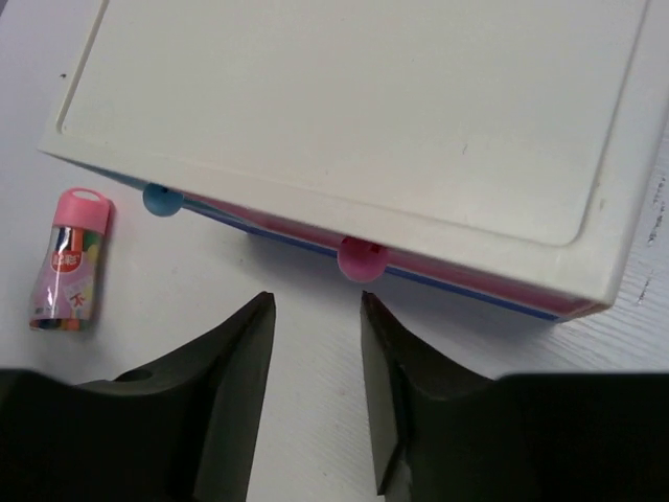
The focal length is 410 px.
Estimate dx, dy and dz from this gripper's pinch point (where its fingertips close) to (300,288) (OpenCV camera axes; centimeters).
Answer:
(-1.9, 0.6, 15.0)

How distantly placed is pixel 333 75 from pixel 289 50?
0.022 meters

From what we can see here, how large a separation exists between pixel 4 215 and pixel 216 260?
1.100ft

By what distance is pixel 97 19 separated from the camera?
0.185m

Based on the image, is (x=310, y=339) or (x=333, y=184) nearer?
(x=333, y=184)

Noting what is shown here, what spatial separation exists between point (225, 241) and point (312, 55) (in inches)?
8.94

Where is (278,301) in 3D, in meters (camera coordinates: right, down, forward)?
(-0.042, 0.033, 0.305)

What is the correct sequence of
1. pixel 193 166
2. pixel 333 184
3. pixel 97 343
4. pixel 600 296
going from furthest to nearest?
pixel 97 343 > pixel 193 166 > pixel 333 184 > pixel 600 296

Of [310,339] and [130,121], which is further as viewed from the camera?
[310,339]

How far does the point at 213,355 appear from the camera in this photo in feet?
0.287

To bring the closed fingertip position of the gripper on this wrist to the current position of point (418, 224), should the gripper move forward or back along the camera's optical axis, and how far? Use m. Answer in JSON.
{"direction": "back", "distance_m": 0.043}

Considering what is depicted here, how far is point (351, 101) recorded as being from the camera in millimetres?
122

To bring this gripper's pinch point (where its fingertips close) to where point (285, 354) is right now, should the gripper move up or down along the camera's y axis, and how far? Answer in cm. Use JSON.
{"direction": "down", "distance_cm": 5.3}

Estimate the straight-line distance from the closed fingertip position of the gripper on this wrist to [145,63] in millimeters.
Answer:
121

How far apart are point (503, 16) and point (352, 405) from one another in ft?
0.751

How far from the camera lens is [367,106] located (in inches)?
4.71

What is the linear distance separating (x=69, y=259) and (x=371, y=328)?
352 mm

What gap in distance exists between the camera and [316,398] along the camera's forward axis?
0.913ft

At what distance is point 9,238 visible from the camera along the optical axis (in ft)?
1.541

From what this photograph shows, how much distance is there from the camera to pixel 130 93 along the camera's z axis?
0.547ft

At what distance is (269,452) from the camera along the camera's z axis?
0.934ft

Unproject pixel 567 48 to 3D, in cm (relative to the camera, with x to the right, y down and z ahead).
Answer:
(5.7, -5.1, 9.9)

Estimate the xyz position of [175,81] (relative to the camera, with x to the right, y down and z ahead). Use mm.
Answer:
(-62, -68, 157)

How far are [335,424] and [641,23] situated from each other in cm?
25.0

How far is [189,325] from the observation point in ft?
1.101

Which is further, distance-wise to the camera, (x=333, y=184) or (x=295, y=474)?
(x=295, y=474)

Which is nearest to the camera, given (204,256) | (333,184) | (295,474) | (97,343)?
(333,184)
